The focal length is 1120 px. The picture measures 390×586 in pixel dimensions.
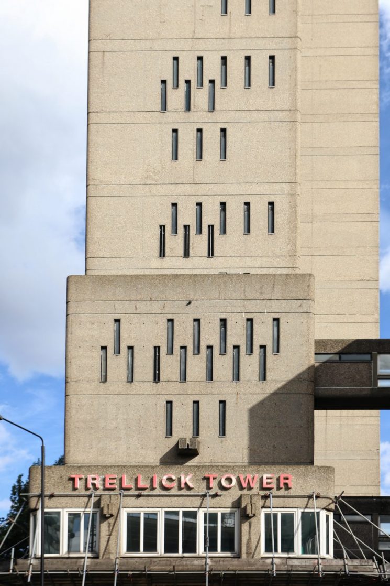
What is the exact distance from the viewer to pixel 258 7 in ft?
210

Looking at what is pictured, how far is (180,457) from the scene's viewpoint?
56312mm

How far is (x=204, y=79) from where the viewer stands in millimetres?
63062

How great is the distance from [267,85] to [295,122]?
270cm

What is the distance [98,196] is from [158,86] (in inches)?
282

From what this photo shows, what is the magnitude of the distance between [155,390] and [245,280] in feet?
24.4

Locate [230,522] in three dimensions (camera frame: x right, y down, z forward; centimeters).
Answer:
(165, 1065, 5209)

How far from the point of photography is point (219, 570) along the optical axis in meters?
50.4

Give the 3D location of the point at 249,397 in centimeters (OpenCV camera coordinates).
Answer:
(278, 531, 5728)

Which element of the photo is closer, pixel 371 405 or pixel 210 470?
pixel 210 470

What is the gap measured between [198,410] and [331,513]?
882cm

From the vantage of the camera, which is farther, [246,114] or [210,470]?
[246,114]

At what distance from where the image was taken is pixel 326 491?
52625mm

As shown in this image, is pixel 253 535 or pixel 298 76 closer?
pixel 253 535

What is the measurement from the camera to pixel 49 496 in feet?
173

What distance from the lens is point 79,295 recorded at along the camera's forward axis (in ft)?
194

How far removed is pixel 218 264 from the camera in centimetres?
6097

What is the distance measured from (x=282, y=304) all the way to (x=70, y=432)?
12774 mm

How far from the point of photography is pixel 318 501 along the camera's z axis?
52.4 metres

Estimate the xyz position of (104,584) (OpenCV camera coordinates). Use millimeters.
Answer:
(-4149, 13323, 51344)

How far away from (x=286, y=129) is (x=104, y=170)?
408 inches
